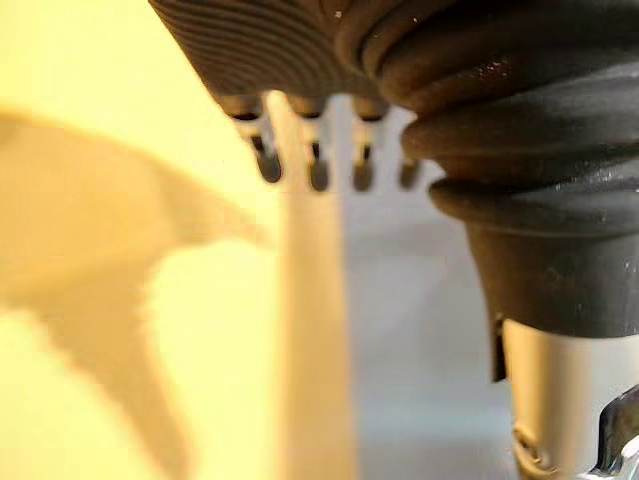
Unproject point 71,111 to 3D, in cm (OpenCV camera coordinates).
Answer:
(-15.3, -8.2, 17.8)

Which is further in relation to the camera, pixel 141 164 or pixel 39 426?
pixel 141 164

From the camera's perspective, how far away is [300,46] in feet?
0.236

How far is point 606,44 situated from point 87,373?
8.95 inches

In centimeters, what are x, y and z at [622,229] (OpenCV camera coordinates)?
(4.9, -0.3, 5.0)

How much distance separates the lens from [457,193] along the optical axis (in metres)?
0.063

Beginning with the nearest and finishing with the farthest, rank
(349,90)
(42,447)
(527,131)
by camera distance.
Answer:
(527,131) → (349,90) → (42,447)

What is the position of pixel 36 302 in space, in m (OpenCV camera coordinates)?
(-0.149, 0.027, 0.152)

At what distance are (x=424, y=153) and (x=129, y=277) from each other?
19.1 cm

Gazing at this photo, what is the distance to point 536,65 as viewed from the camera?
47 millimetres

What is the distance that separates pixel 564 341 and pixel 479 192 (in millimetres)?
35

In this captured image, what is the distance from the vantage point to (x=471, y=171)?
0.060m

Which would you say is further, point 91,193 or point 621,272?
point 91,193

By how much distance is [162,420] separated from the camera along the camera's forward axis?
7.12 inches

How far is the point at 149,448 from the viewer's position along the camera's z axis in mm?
172

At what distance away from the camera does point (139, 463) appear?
166mm

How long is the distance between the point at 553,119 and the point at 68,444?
22.2 centimetres

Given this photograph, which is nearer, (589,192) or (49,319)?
(589,192)

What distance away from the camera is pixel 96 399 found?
0.160 meters

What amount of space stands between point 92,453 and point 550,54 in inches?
9.03

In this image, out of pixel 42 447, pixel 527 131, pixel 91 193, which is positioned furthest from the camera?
pixel 91 193

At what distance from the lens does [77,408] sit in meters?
0.153
